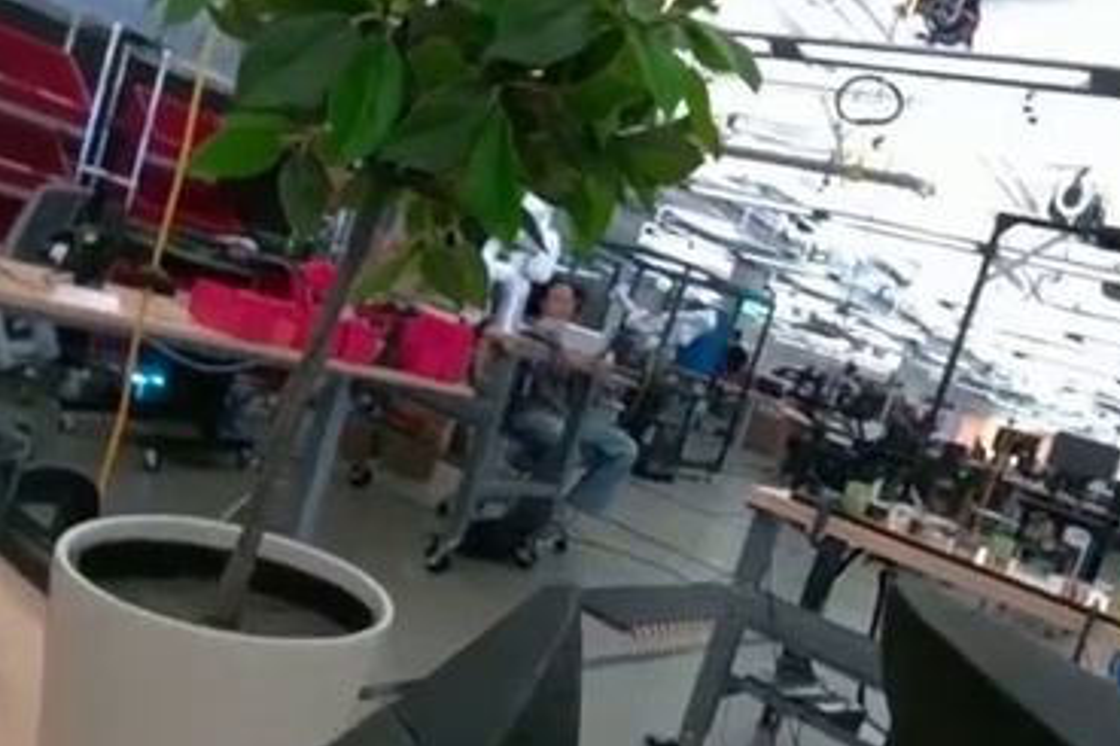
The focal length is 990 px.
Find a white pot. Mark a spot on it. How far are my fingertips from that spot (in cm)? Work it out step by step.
Where the fingertips would meet: at (729, 622), depth ≈ 10.9 cm
White pot: at (187, 707), depth ≈ 34.4 cm
Ahead = object depth - fingertip depth = 34.4 - 10.9 = 23.5 cm
Right of the fingertips ≈ -16.8 cm
Down from the fingertips ≈ 7.1 cm
Total distance = √(ahead² + right² + down²) = √(23.5² + (-16.8)² + 7.1²) = 29.7 cm
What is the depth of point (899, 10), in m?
4.37
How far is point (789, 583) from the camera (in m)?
3.13
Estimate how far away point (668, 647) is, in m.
3.79
